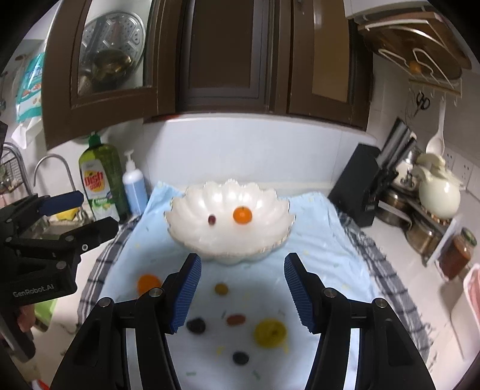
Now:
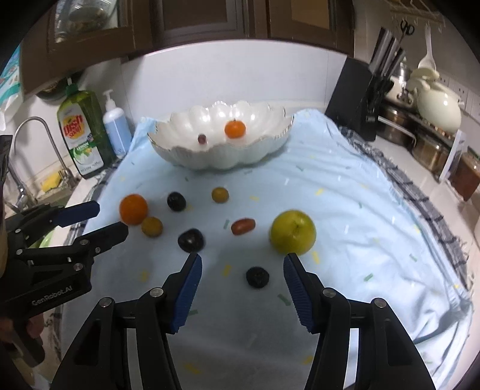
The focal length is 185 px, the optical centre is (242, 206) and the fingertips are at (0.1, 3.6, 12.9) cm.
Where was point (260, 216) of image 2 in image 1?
[250, 312]
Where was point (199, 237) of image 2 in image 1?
[202, 324]
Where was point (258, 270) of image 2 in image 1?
[241, 354]
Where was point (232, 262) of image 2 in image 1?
[224, 345]
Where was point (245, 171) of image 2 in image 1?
[245, 266]
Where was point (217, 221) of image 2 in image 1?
[216, 311]
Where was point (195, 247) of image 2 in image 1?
[198, 331]
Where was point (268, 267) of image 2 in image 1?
[249, 352]
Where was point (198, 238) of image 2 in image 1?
[201, 325]
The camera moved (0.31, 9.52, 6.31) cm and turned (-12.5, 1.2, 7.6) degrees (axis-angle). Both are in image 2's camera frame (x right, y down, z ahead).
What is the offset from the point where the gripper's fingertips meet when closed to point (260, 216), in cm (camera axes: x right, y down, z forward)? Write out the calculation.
Match in image 1: (250, 312)
Lens distortion: too large to triangulate
Depth by eye ≈ 23.4 cm
Right of the camera = (x - centre x) · depth / focal length = (260 - 242) · 23.4 / 185 = 2.3 cm
Down from the camera = (y - centre y) · depth / focal length = (216 - 206) · 23.4 / 185 = 1.3 cm
Offset = (right, down, depth) - fingertips = (2.3, 1.3, 23.4) - (0.1, 3.6, 12.9) = (2.2, -2.3, 10.5) cm
Would the fingertips close on that exact spot? no
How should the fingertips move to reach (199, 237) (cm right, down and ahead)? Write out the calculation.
Match in image 1: (202, 324)
Lens distortion: too large to triangulate
Depth by eye ≈ 19.5 cm
Right of the camera ≈ -4.7 cm
Down from the camera ≈ 3.4 cm
Offset = (right, down, depth) - fingertips = (-4.7, 3.4, 19.5) - (0.1, 3.6, 12.9) = (-4.8, -0.2, 6.6) cm
Would the fingertips close on that exact spot? no
